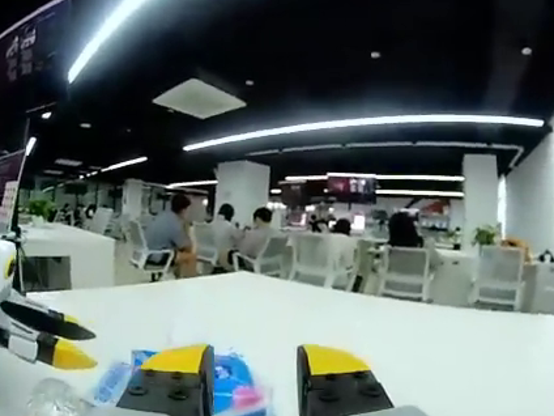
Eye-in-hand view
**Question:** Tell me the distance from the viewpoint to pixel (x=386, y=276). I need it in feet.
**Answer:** The camera is 8.3 feet from pixel (x=386, y=276).

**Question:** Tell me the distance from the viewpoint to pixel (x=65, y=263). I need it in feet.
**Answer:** The camera is 5.3 feet from pixel (x=65, y=263).

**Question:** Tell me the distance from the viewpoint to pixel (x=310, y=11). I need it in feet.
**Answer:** The camera is 6.4 feet from pixel (x=310, y=11).

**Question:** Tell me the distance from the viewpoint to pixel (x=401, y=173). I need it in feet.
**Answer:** The camera is 15.2 feet from pixel (x=401, y=173).

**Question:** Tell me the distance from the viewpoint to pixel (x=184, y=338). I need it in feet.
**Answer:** The camera is 1.5 feet from pixel (x=184, y=338).

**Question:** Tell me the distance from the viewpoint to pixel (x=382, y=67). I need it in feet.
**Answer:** The camera is 8.8 feet from pixel (x=382, y=67).

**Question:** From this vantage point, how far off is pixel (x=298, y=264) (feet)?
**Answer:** 9.1 feet or so.

